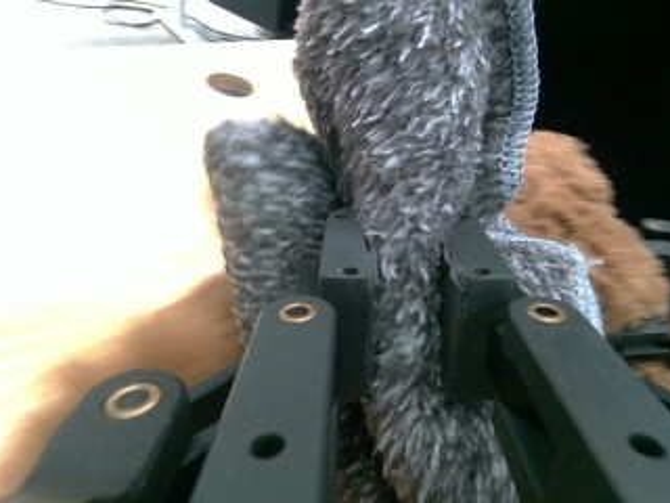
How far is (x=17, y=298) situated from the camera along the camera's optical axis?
0.24 metres

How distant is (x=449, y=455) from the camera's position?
3.54 inches

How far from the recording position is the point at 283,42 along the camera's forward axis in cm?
55.8

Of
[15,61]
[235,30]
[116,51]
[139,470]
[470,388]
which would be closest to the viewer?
[139,470]

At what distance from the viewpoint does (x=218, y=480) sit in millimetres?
48

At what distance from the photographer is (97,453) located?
0.05m

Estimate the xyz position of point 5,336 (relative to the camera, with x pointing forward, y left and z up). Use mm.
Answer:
(222, 153, -40)

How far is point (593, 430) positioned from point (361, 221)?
63 millimetres

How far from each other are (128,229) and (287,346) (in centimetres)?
24.9

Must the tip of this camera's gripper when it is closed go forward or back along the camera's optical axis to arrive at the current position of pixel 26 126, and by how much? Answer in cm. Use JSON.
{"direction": "forward", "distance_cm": 22.0}

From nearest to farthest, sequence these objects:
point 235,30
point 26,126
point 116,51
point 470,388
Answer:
1. point 470,388
2. point 26,126
3. point 116,51
4. point 235,30

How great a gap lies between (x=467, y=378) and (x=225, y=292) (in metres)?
0.20

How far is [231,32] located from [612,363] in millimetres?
2170

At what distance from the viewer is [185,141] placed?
363mm

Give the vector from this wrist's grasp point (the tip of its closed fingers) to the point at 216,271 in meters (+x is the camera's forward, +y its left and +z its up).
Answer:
(0.167, 0.088, -0.010)

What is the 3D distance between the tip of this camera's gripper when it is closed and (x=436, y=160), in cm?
2.5

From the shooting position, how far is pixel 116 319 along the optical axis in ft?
0.79

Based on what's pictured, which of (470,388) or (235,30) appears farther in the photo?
(235,30)

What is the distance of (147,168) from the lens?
0.33m

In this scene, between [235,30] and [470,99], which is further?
[235,30]

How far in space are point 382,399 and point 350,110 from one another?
0.208ft

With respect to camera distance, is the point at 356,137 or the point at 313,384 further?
the point at 356,137

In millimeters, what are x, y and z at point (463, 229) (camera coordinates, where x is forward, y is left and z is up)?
(100, -29, 5)

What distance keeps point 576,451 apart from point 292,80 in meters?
0.49

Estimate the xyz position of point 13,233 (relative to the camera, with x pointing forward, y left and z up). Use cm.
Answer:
(26.4, 17.7, 1.0)

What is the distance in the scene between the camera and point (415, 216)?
0.10 meters

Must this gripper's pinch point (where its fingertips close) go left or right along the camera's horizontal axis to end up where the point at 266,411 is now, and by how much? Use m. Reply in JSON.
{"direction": "left", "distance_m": 0.027}
